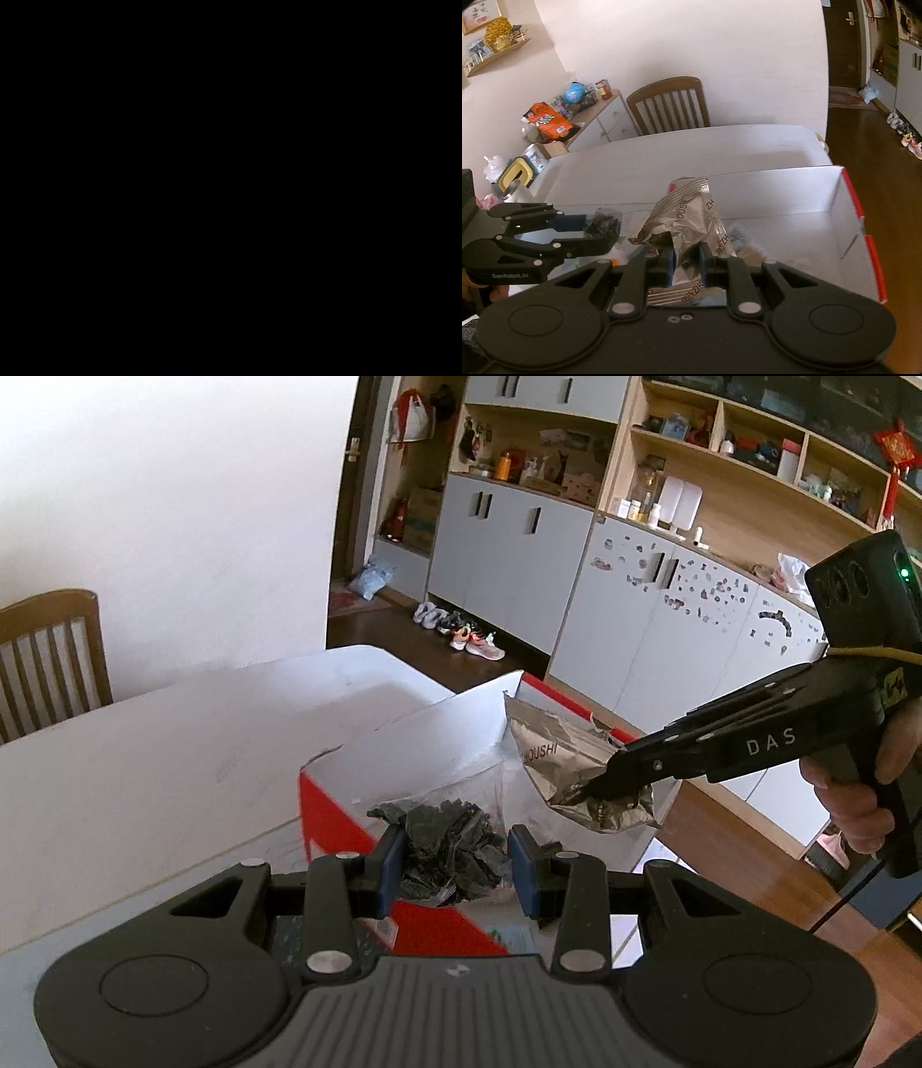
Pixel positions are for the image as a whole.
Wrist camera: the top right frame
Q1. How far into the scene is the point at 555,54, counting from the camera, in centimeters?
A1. Depth: 94.3 centimeters.

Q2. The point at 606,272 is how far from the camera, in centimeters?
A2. I'd estimate 7.8 centimeters.

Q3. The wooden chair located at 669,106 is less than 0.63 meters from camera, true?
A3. No.

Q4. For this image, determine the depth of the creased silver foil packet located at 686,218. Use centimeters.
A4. Somewhere near 12.6 centimeters.

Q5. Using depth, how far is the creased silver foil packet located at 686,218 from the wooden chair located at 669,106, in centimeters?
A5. Roughly 115.4 centimeters in a straight line.

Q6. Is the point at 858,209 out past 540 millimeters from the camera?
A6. No.

